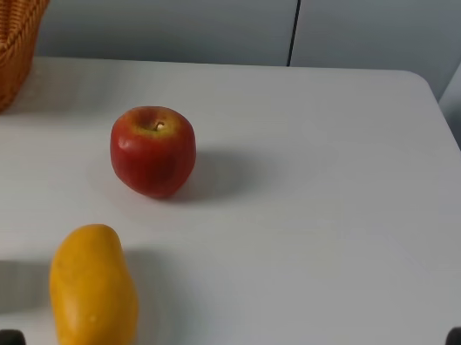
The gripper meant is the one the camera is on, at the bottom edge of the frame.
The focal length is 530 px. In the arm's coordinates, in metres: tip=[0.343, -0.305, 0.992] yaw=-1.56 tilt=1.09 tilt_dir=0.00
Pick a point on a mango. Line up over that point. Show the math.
Mango: at (93, 294)
Going straight down, the gripper lands: below the image
Gap right in the image: about -0.071 m
Gap up in the image: about 0.132 m
Image right, in the arm's axes = (cos(yaw), sin(yaw)) = (cos(-1.56), sin(-1.56)) = (0.011, -1.000)
Image up, in the arm's axes = (-sin(yaw), cos(yaw)) = (1.000, 0.011)
Move = gap right * image right + gap up * image up = -0.071 * (0.011, -1.000) + 0.132 * (1.000, 0.011) = (0.131, 0.072) m
Target = tip + move = (0.343, -0.305) + (0.131, 0.072) = (0.474, -0.233) m
Length of the move = sqrt(0.131^2 + 0.072^2) = 0.149 m
Lined up before the move (within 0.02 m)? 0.149 >= 0.02, so no
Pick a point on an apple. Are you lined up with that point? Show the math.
Apple: at (152, 149)
Going straight down, the gripper lands: below the image
Gap right in the image: about -0.041 m
Gap up in the image: about 0.274 m
Image right, in the arm's axes = (cos(yaw), sin(yaw)) = (cos(-1.56), sin(-1.56)) = (0.011, -1.000)
Image up, in the arm's axes = (-sin(yaw), cos(yaw)) = (1.000, 0.011)
Move = gap right * image right + gap up * image up = -0.041 * (0.011, -1.000) + 0.274 * (1.000, 0.011) = (0.274, 0.044) m
Target = tip + move = (0.343, -0.305) + (0.274, 0.044) = (0.617, -0.261) m
Length of the move = sqrt(0.274^2 + 0.044^2) = 0.278 m
Lined up (within 0.02 m)? 0.278 >= 0.02, so no
